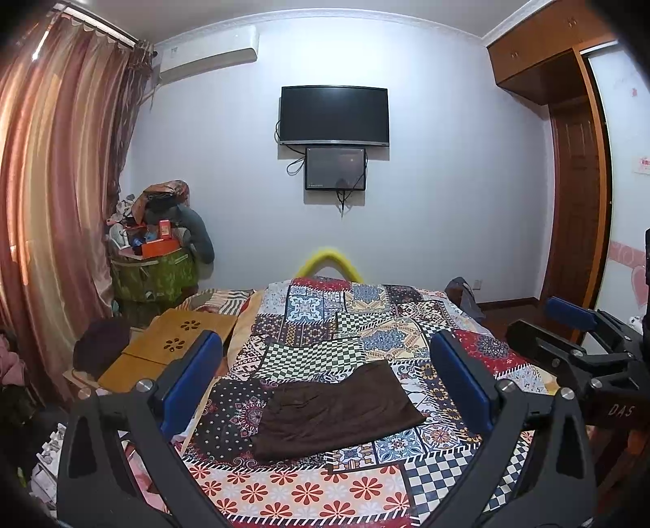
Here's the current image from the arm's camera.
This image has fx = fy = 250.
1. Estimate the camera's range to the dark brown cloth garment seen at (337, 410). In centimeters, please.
38.0 centimeters.
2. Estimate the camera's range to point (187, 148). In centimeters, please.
153.1 centimeters.
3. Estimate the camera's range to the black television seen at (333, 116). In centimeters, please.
143.9 centimeters.
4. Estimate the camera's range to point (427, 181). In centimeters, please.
162.8 centimeters.
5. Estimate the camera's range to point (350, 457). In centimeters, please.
27.1 centimeters.
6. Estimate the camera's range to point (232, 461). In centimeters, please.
28.5 centimeters.
